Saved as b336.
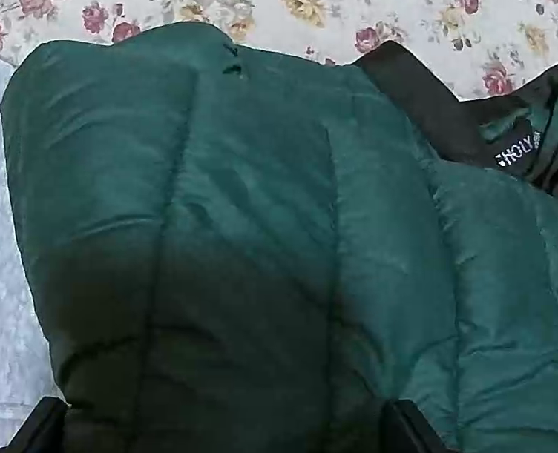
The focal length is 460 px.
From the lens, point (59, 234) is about 9.4 centimetres away.
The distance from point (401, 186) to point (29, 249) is 11.2 centimetres.
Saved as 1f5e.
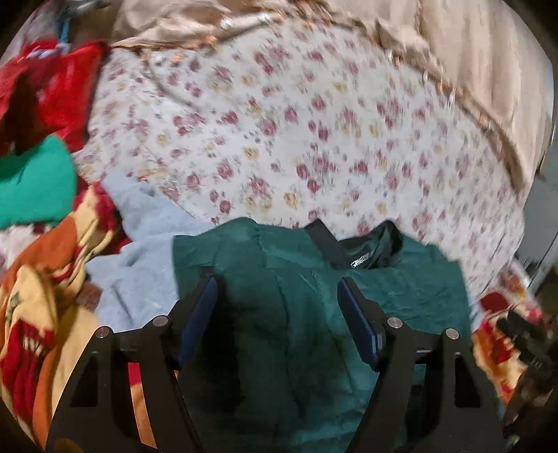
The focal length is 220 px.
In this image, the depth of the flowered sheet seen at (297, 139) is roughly 35.9 centimetres.
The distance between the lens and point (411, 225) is 38.2 centimetres.
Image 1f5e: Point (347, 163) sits 35.9 centimetres from the camera.
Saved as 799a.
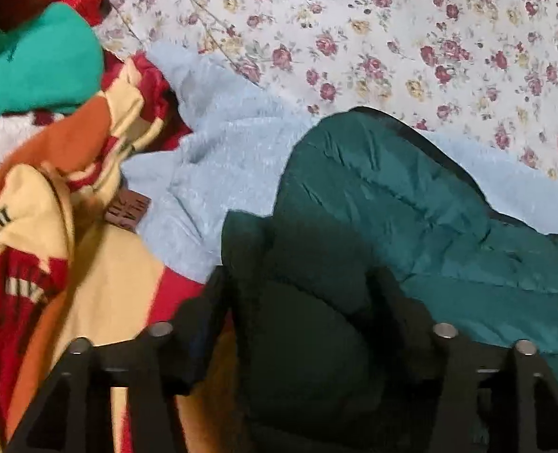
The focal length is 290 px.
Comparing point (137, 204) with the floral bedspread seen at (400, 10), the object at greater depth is the floral bedspread seen at (400, 10).
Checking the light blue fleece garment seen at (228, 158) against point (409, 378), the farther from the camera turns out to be the light blue fleece garment seen at (228, 158).
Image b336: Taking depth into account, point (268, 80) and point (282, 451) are 14.7 centimetres apart.
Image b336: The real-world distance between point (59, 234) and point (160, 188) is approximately 2.6 centimetres.
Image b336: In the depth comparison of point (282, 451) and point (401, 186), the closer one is point (282, 451).
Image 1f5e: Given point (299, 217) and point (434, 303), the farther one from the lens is point (299, 217).
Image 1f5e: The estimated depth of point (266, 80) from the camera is 33.5 centimetres.
